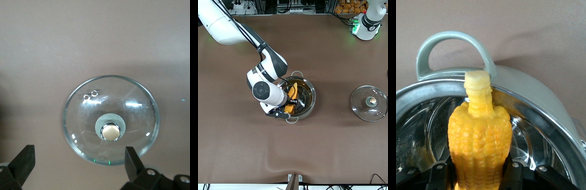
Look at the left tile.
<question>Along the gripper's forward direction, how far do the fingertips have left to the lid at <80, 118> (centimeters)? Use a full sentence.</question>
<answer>The forward distance from the fingertips along the gripper's axis to the lid at <80, 118> is 22.9 cm.</answer>
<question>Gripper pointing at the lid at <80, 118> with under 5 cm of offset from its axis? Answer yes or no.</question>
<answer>yes</answer>
